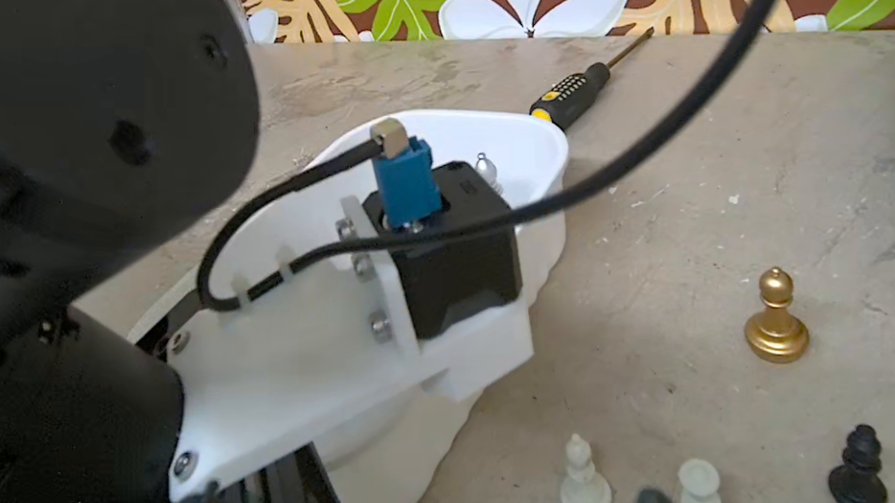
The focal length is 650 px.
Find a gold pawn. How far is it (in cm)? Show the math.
Position in the image: (775, 331)
Endpoints: (760, 280), (786, 363)
Size in the image = √((786 − 760)² + (363 − 280)²) = 87 px
Real size ≈ 3.7 cm
Distance from the camera = focal length × real size / size in the image = 650 × 3.7 / 87 = 27.6 cm
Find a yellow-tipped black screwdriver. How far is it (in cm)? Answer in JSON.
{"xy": [570, 96], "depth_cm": 49.0}
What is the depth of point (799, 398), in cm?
27.1
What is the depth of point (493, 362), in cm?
16.5
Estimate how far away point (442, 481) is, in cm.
28.3
